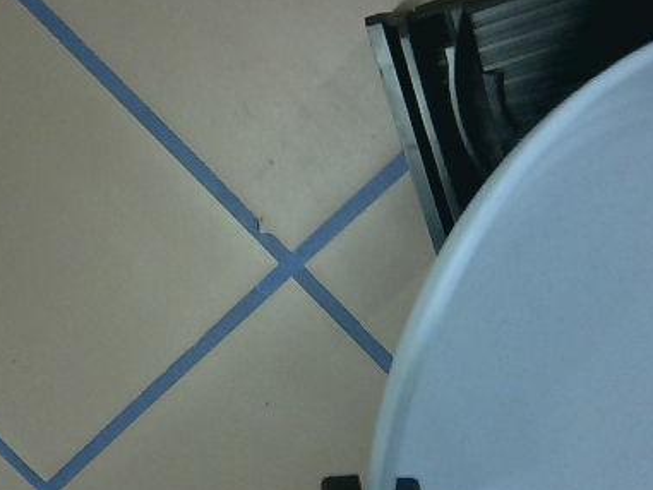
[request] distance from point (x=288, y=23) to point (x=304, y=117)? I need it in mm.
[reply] Roughly 50 millimetres in a straight line.
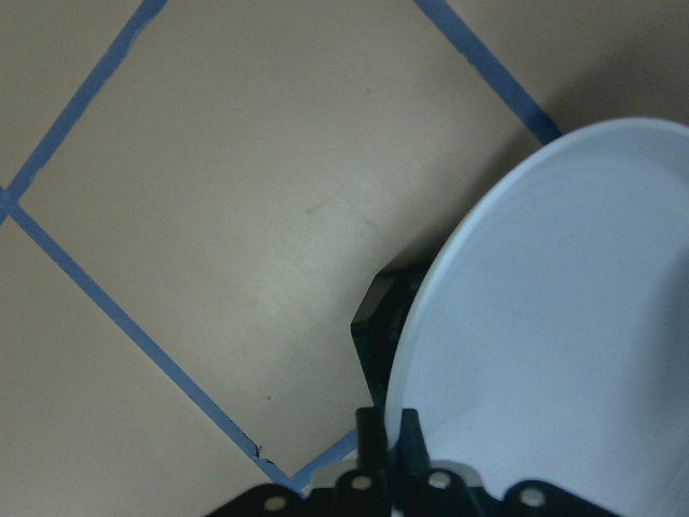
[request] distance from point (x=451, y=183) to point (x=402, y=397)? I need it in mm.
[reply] Roughly 126 millimetres in a straight line.
